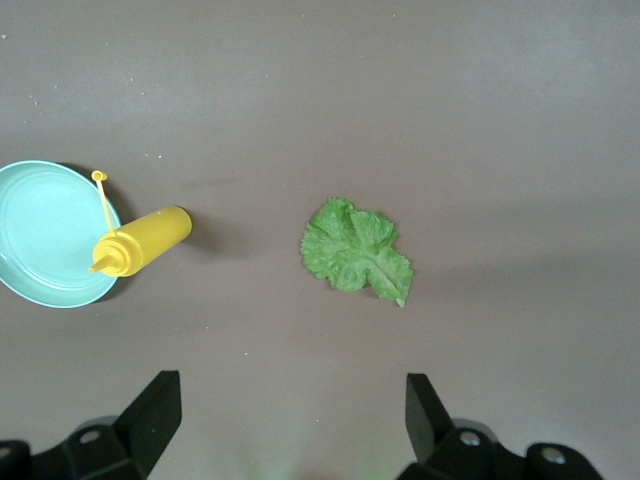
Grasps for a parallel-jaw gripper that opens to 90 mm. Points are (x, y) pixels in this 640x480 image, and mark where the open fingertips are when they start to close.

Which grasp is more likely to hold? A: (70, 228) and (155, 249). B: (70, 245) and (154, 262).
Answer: B

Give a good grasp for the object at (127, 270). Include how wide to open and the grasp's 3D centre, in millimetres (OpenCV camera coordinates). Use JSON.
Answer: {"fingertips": [[72, 241], [152, 264]], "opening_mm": 80, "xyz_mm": [-201, 11, 368]}

